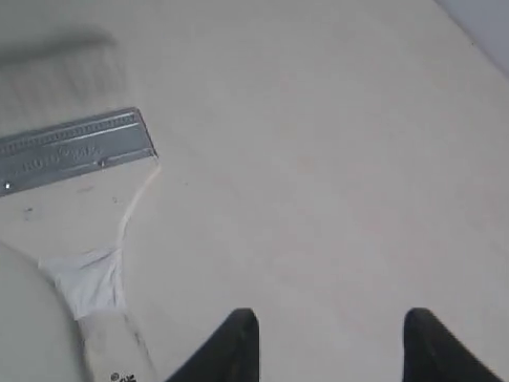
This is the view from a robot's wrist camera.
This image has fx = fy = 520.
Question: Tell me how much farther the gripper must advance to line up with the paint brush near [72, 154]. A rough figure will do. Reply in plain English.
Answer: The paint brush near [72, 154] is 141 mm ahead.

Question: how far left right up down to get on the paint brush near [72, 154]
A rough figure will do. Reply in plain English.
Answer: Just 122 mm left and 8 mm up.

